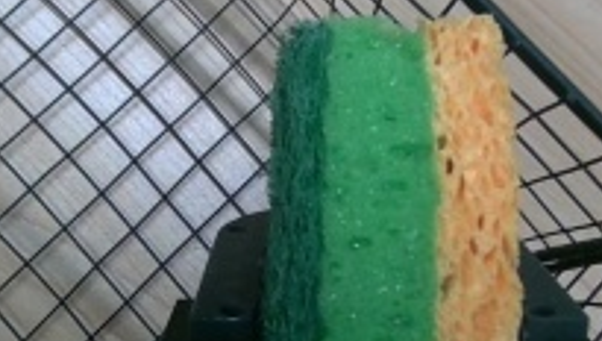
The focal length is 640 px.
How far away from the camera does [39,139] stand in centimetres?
17.0

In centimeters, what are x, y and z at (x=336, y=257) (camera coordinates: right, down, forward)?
(0.4, 0.9, 6.5)

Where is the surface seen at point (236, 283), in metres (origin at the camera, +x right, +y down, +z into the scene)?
(-0.009, 0.015, 0.085)

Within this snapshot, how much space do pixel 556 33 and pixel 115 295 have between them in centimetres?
14.7

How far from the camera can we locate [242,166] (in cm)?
17.4

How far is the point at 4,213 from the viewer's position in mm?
164

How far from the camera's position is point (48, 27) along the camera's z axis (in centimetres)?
17.7

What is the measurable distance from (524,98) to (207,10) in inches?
3.71

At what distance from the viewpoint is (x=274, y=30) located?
18.4 centimetres

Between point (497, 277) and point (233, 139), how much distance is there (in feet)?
0.386

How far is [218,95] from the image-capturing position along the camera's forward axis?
0.582 feet

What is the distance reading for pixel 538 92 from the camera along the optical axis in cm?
18.8

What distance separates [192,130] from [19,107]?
46 millimetres

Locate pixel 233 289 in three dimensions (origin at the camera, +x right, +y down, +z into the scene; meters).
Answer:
(-0.009, 0.016, 0.084)

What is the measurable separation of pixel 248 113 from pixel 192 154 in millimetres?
19

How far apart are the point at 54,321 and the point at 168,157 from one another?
51 mm

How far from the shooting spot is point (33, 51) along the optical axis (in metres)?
0.174

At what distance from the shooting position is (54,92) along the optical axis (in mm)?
173
